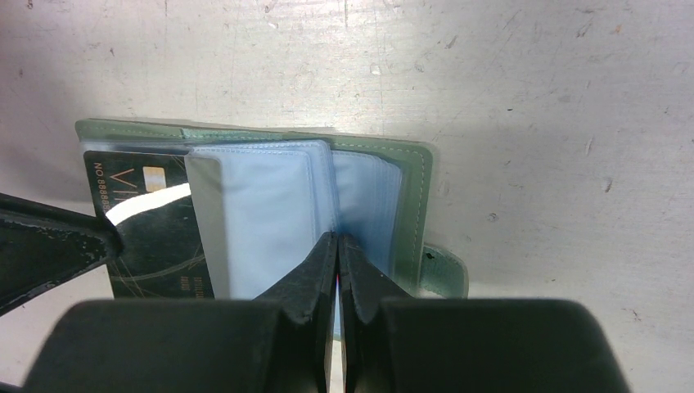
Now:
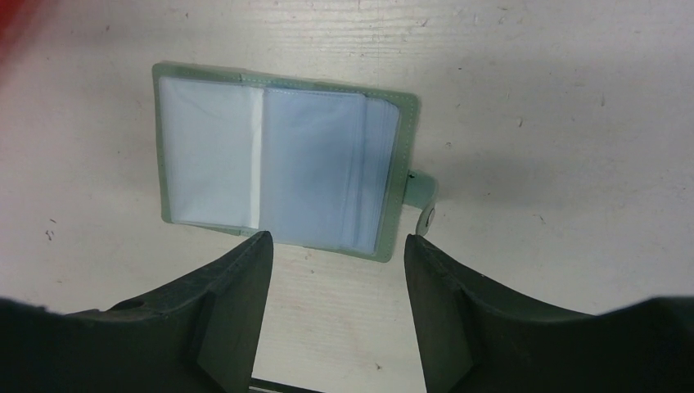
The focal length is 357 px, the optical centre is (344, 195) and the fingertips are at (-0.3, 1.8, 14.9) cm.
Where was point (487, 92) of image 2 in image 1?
[554, 142]
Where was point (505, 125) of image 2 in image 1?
[583, 189]
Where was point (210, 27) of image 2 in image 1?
[144, 66]
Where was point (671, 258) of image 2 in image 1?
out of view
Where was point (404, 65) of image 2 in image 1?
[421, 106]
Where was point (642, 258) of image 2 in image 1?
out of view
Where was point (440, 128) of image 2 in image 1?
[478, 193]
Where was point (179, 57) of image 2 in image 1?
[110, 109]
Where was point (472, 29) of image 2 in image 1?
[531, 48]
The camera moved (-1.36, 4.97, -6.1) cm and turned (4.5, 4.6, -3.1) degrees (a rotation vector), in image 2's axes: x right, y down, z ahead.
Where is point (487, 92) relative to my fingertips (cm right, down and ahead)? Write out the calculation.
Match in image 1: (554, 142)
Lens distortion: small
Without the rotation = (554, 142) rotated by (-4.5, -4.6, 3.1) degrees = (517, 182)
Parallax in y = 182 - 92 = 90 px
Pixels from centre = 182 - 195 = -13 px
Depth = (focal length * move down - pixels from centre * move ahead) / parallax = (357 * 4.97 - (-13) * (-6.1)) / 90 = (1774.29 - 79.3) / 90 = 1694.99 / 90 = 18.8 cm
Right of the camera = (x - centre x) * depth / focal length = (487 - 344) * 18.8 / 357 = 7.5 cm
Down from the camera = (y - centre y) * depth / focal length = (92 - 195) * 18.8 / 357 = -5.4 cm
From the fingertips = (right, down, depth) - fingertips = (7.5, -5.4, 18.8) - (-0.3, 1.8, 14.9) = (7.8, -7.2, 3.9) cm
Between the fingers? no
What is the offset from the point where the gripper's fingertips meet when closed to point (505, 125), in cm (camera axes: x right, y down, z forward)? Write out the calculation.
Match in image 1: (583, 189)
Lens distortion: small
Without the rotation = (583, 189) rotated by (-4.5, -4.6, 3.1) degrees = (543, 228)
Parallax in y = 228 - 125 = 103 px
Pixels from centre = 228 - 195 = 33 px
Depth = (focal length * move down - pixels from centre * move ahead) / parallax = (357 * 4.97 - 33 * (-6.1)) / 103 = (1774.29 - (-201.3)) / 103 = 1975.59 / 103 = 19.2 cm
Right of the camera = (x - centre x) * depth / focal length = (505 - 344) * 19.2 / 357 = 8.7 cm
Down from the camera = (y - centre y) * depth / focal length = (125 - 195) * 19.2 / 357 = -3.8 cm
From the fingertips = (right, down, depth) - fingertips = (8.7, -3.8, 19.2) - (-0.3, 1.8, 14.9) = (9.0, -5.6, 4.3) cm
Between the fingers? no
